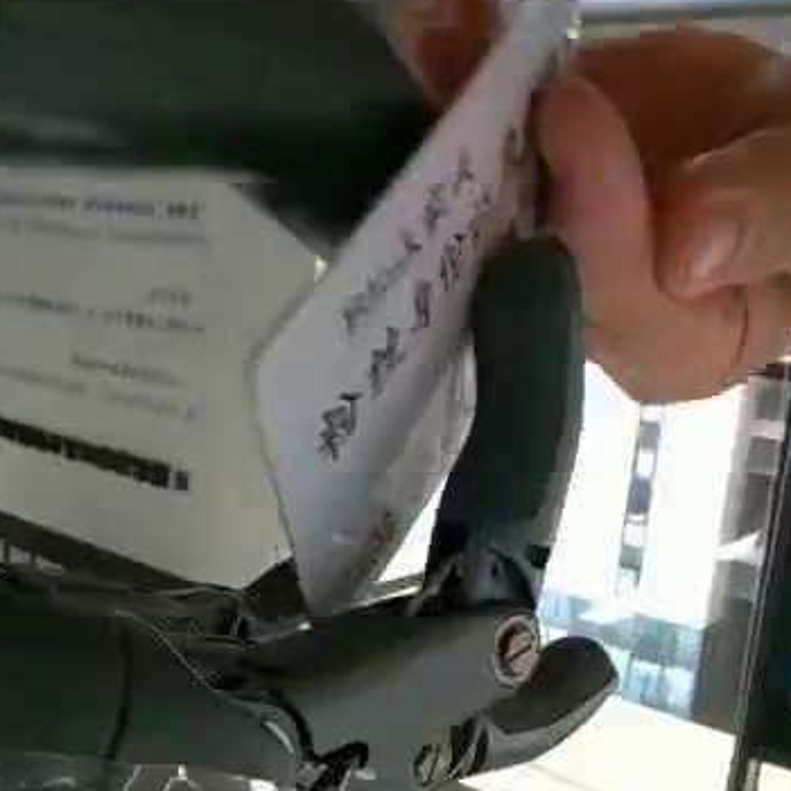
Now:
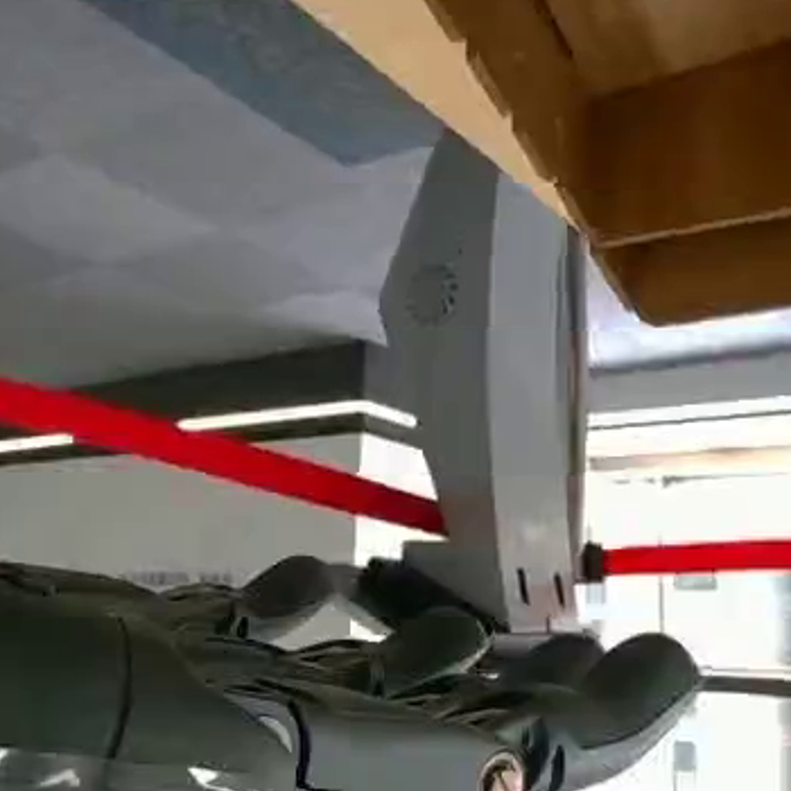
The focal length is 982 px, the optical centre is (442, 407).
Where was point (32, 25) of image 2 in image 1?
out of view
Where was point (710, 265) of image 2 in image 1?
out of view
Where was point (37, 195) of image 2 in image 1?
out of view
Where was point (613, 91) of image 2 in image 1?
out of view
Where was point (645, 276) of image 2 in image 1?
out of view
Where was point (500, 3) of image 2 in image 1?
out of view
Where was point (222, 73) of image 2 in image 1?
out of view
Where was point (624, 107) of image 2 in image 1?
out of view
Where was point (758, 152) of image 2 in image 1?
out of view
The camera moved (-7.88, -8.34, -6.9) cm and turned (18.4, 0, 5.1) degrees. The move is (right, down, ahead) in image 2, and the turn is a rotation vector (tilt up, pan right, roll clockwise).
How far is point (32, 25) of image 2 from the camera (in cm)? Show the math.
In image 1: out of view, so can't triangulate
Estimated depth ≈ 171.6 cm
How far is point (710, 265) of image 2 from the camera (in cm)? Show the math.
In image 1: out of view, so can't triangulate
Estimated depth ≈ 30.3 cm
